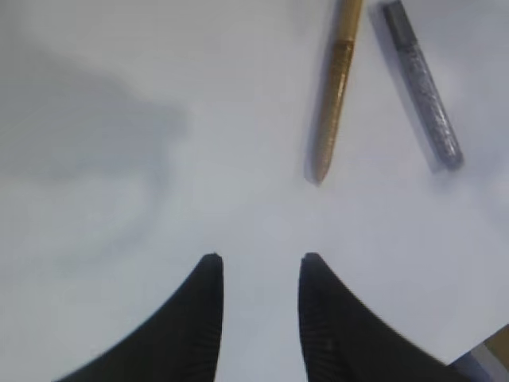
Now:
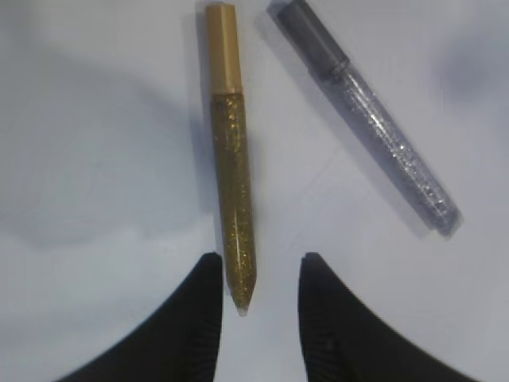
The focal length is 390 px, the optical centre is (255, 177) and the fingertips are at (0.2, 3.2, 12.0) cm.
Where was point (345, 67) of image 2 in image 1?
[414, 44]
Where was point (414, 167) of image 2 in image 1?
[440, 115]
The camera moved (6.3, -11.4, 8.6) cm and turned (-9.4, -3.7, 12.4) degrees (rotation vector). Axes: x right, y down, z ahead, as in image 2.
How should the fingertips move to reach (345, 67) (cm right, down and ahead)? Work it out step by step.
In image 1: (414, 44)
Lens distortion: small
Corrected for the turn = (414, 44) rotated by (9.4, 3.7, -12.4) degrees = (415, -76)
Parallax in y = -76 - 67 = -143 px
Pixels from centre = -76 - 177 = -253 px
Depth = (focal length × move down - pixels from centre × move ahead) / parallax = (390 × (-11.4) - (-253) × 8.6) / (-143) = (-4446 - (-2175.8)) / (-143) = -2270.2 / (-143) = 15.9 cm
Right of the camera = (x - centre x) × depth / focal length = (345 - 255) × 15.9 / 390 = 3.7 cm
Down from the camera = (y - centre y) × depth / focal length = (67 - 177) × 15.9 / 390 = -4.5 cm
Offset = (right, down, depth) - fingertips = (3.7, -4.5, 15.9) - (0.2, 3.2, 12.0) = (3.5, -7.7, 3.9) cm
Between the fingers? no
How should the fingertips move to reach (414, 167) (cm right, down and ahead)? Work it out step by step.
In image 1: (440, 115)
Lens distortion: small
Corrected for the turn = (440, 115) rotated by (9.4, 3.7, -12.4) degrees = (455, -1)
Parallax in y = -1 - 167 = -168 px
Pixels from centre = -1 - 177 = -178 px
Depth = (focal length × move down - pixels from centre × move ahead) / parallax = (390 × (-11.4) - (-178) × 8.6) / (-168) = (-4446 - (-1530.8)) / (-168) = -2915.2 / (-168) = 17.4 cm
Right of the camera = (x - centre x) × depth / focal length = (414 - 255) × 17.4 / 390 = 7.1 cm
Down from the camera = (y - centre y) × depth / focal length = (167 - 177) × 17.4 / 390 = -0.4 cm
Offset = (right, down, depth) - fingertips = (7.1, -0.4, 17.4) - (0.2, 3.2, 12.0) = (6.9, -3.6, 5.4) cm
Between the fingers? no
